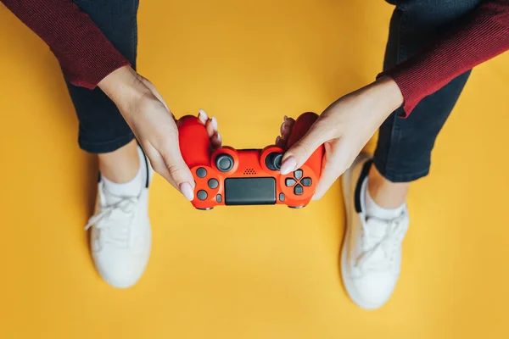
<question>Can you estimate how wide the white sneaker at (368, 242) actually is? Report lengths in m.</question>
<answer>0.090</answer>
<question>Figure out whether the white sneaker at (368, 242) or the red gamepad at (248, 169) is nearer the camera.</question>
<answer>red gamepad</answer>
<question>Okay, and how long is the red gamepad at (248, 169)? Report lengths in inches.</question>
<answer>6.1</answer>
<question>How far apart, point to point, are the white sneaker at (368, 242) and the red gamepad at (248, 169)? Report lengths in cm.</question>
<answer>33.6</answer>
